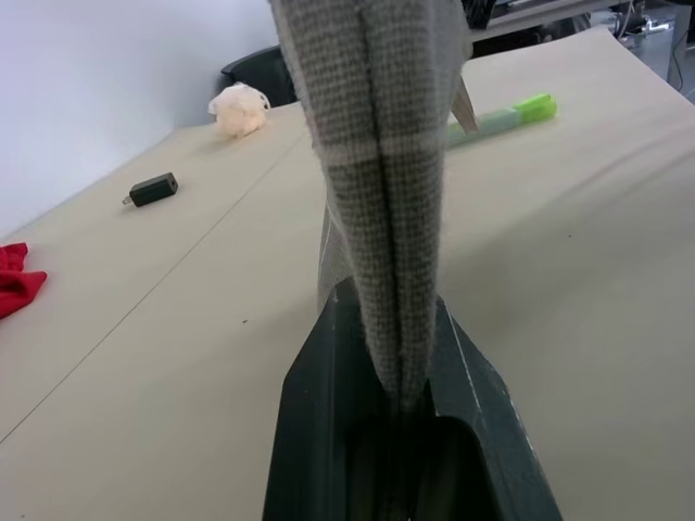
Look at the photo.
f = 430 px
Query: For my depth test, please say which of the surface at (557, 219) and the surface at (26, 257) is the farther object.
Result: Probably the surface at (26, 257).
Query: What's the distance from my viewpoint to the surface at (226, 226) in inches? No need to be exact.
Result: The camera is 16 inches from the surface at (226, 226).
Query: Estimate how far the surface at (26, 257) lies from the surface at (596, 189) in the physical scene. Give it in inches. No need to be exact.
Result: Approximately 23 inches.
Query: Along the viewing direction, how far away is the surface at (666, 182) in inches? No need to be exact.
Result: 10 inches.
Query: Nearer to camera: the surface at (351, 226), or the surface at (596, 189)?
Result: Looks like the surface at (351, 226).
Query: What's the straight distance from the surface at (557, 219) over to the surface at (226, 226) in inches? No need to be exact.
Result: Somewhere around 11 inches.
